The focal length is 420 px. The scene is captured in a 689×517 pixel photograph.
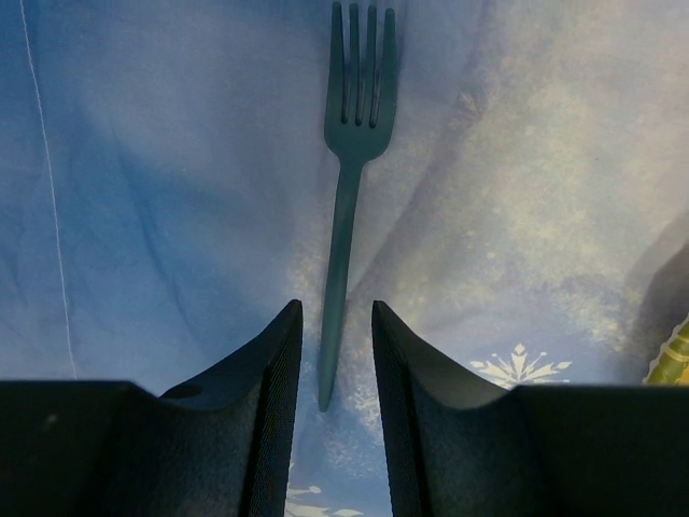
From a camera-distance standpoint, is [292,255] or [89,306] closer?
[292,255]

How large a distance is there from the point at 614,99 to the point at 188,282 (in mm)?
172

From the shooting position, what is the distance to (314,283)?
6.86 inches

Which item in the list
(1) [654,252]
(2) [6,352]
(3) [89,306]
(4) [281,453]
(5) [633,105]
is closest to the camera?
(4) [281,453]

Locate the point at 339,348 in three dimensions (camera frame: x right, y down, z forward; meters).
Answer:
(-0.003, 0.039, 0.188)

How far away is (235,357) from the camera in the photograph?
96mm

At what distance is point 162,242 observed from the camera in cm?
18.0

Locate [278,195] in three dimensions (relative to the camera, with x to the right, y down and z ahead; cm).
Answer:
(-2.5, -2.4, 15.7)

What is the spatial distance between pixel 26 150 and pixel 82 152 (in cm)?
2.7

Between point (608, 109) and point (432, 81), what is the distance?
0.051 metres

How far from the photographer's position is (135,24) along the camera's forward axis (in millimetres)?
137

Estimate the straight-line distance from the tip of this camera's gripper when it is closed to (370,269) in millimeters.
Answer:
25

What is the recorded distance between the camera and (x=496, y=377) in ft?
0.597

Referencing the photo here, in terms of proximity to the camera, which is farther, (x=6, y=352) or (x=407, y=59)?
(x=6, y=352)

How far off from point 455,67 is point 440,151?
0.025 metres

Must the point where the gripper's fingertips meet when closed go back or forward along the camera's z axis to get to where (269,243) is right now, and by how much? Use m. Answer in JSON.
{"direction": "forward", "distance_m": 0.020}

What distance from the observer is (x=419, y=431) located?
63 millimetres

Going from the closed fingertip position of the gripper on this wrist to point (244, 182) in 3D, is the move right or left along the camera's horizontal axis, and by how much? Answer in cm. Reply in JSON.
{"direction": "left", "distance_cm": 3.4}

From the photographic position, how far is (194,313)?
0.198m

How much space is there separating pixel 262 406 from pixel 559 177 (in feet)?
0.376

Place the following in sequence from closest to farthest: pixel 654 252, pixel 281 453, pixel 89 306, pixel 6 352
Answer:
pixel 281 453 → pixel 654 252 → pixel 89 306 → pixel 6 352

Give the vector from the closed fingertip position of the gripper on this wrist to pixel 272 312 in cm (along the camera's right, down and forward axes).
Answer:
(-2.9, 0.5, 3.8)

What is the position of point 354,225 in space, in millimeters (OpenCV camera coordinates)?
(3, -13, 156)

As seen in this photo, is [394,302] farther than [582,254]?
Yes

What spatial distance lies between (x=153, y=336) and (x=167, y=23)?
0.144 m

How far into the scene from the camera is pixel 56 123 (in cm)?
16.2

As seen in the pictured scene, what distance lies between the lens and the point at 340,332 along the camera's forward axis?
183 millimetres
